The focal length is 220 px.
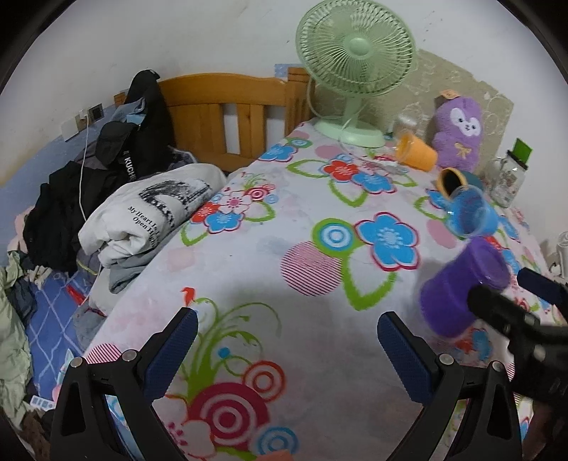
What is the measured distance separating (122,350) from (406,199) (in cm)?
39.4

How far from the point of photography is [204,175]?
0.514 meters

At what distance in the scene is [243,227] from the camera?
232 millimetres

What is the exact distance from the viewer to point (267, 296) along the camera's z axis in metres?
0.181

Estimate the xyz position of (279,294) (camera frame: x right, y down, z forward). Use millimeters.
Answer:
(-5, 40, 182)

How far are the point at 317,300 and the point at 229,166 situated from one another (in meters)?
0.704

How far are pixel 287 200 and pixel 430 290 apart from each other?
192mm

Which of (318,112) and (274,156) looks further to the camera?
(318,112)

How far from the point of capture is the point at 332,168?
33.1 cm

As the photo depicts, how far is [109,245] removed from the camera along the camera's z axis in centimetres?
35.0

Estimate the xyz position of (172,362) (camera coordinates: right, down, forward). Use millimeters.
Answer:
(-49, 50, 76)

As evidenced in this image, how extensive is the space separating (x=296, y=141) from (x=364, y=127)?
7.50 inches

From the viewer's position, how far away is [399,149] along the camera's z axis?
379mm

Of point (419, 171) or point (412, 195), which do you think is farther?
point (419, 171)

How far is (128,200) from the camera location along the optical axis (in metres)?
0.347

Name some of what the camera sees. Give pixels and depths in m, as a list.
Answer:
- purple cup (461,283): 0.125 m

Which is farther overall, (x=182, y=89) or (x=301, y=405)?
(x=182, y=89)

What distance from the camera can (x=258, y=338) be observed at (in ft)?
0.510
